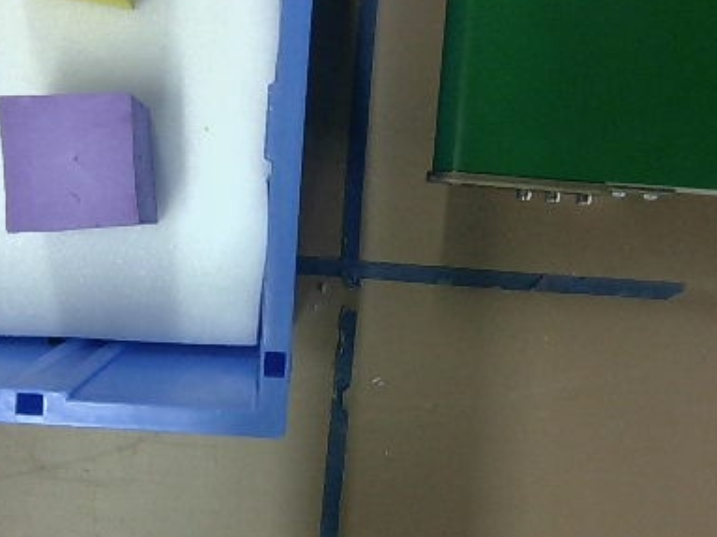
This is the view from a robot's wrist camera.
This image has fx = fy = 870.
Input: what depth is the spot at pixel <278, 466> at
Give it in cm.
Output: 47
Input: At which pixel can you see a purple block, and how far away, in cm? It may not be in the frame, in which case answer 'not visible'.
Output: <73, 161>, 36 cm
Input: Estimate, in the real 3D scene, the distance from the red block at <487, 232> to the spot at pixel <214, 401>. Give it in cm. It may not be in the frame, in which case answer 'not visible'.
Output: not visible
